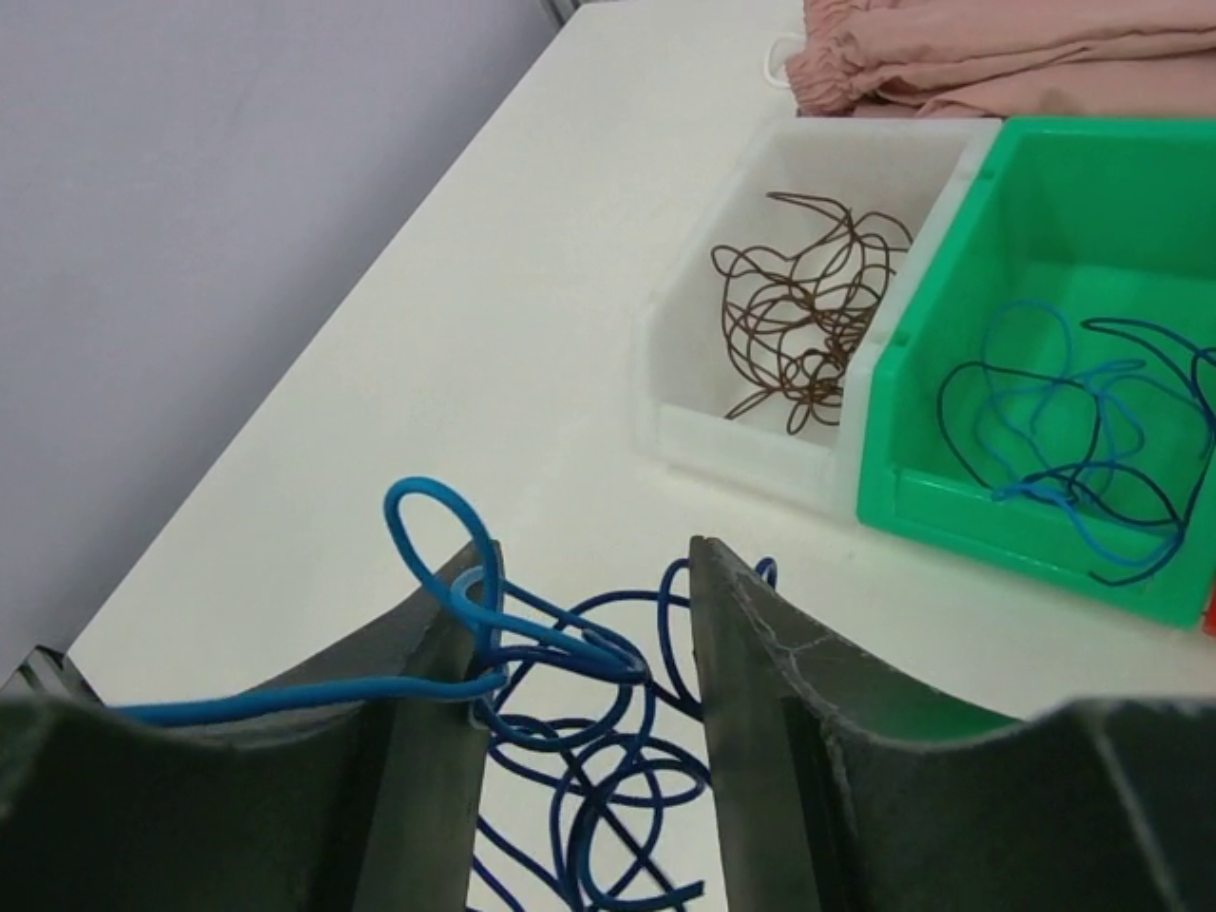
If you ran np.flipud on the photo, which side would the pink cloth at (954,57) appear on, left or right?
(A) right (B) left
(A) right
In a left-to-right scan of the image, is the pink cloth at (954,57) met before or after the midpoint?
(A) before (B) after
(B) after
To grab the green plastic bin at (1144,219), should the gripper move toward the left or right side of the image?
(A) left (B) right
(B) right
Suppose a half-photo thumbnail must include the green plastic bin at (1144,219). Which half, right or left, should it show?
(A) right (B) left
(A) right
